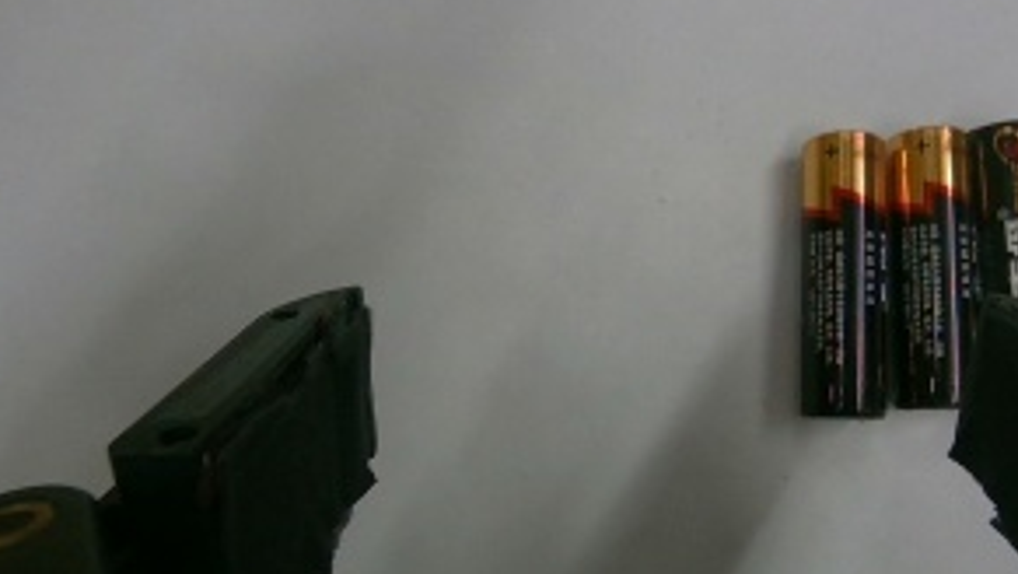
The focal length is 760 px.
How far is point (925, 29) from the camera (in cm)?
14.7
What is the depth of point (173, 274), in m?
0.13
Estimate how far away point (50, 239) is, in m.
0.13
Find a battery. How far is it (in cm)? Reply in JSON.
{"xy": [841, 348], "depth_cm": 12.9}
